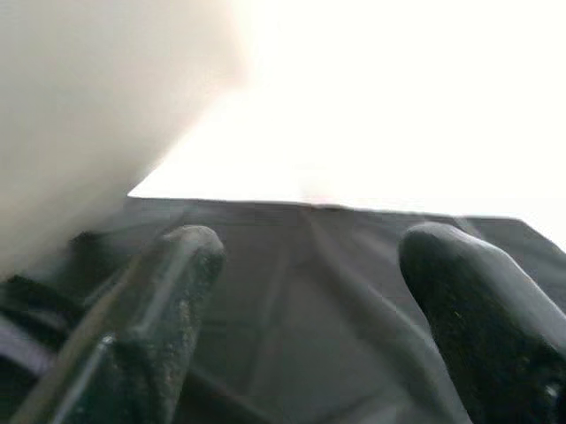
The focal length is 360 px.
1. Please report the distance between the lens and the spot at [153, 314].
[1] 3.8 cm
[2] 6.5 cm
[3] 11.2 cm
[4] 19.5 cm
[2]
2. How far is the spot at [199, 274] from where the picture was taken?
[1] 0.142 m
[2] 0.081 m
[2]
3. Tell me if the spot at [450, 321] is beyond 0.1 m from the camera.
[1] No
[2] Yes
[1]
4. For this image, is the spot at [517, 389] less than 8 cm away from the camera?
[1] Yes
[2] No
[1]
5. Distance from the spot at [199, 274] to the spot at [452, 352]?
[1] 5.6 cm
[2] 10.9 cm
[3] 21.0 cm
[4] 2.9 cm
[1]
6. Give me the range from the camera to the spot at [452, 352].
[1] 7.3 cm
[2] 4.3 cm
[1]
